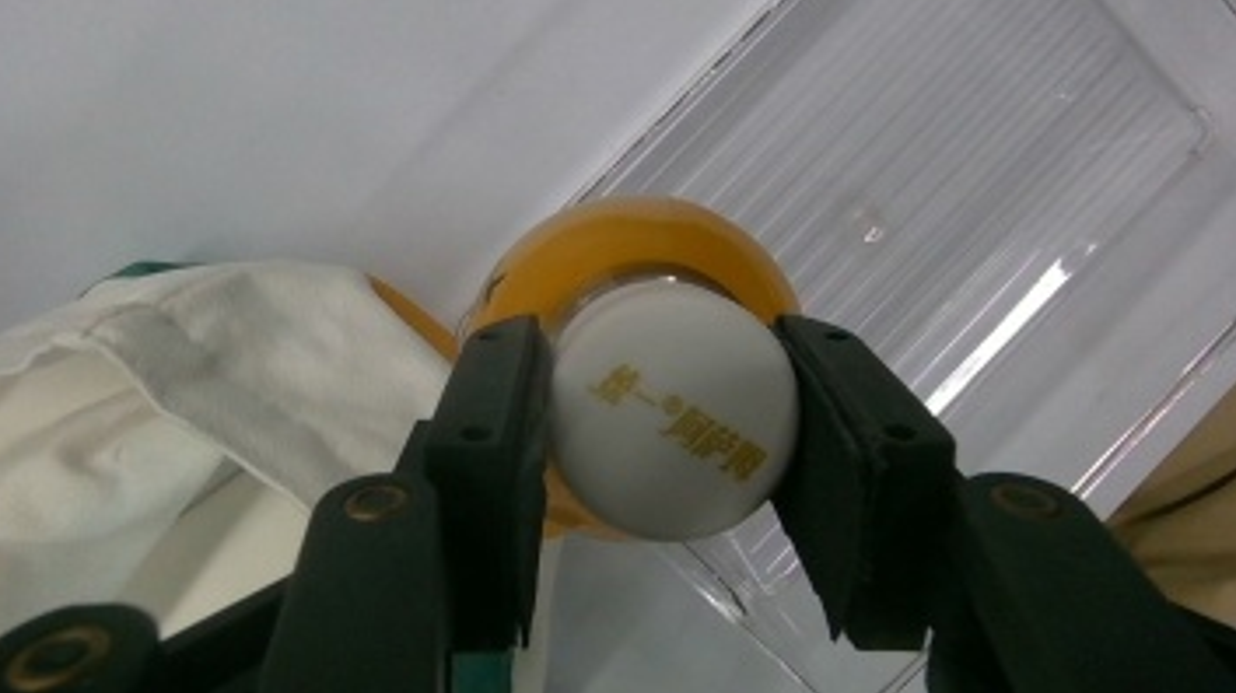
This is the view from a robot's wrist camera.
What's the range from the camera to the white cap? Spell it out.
Nine centimetres.
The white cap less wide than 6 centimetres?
Yes.
